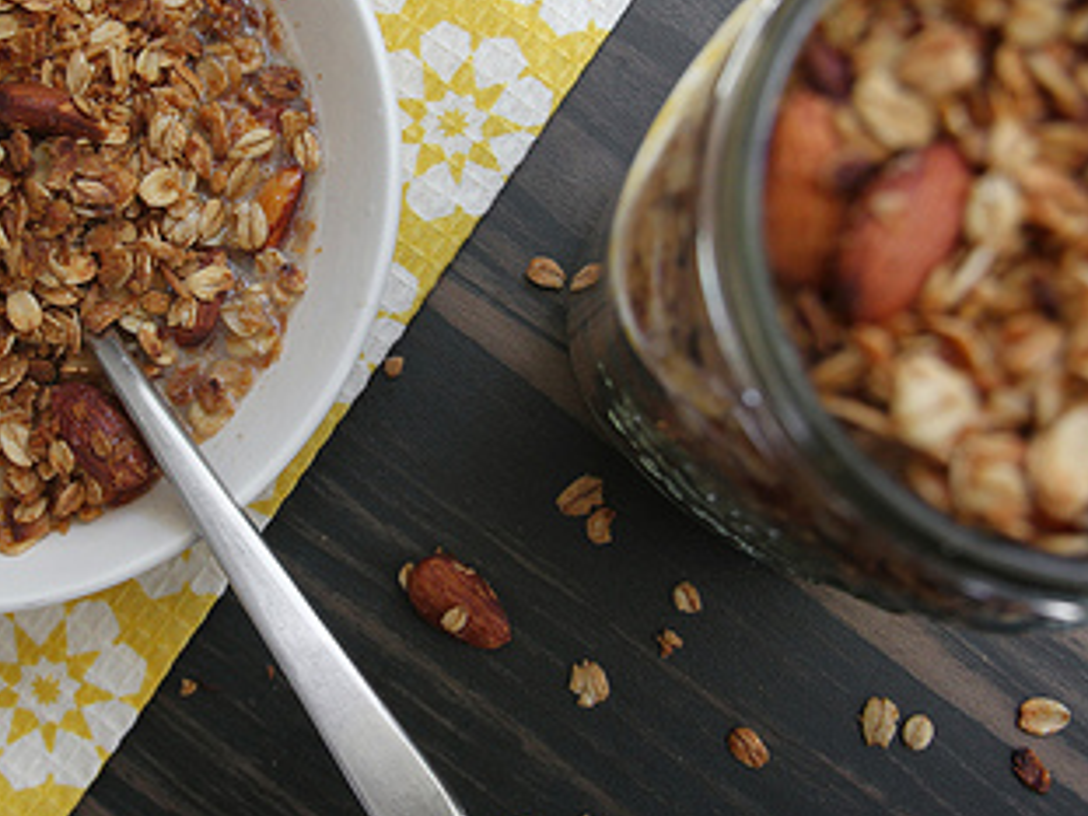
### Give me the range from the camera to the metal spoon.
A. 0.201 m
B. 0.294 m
B

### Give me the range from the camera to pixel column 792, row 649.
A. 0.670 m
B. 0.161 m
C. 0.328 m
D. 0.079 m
C

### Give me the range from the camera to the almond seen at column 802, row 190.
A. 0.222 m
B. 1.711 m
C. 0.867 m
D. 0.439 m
A

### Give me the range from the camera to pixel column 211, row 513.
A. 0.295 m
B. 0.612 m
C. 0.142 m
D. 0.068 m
A

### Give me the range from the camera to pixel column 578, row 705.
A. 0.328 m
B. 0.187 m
A

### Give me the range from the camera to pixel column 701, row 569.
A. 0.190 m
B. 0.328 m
B

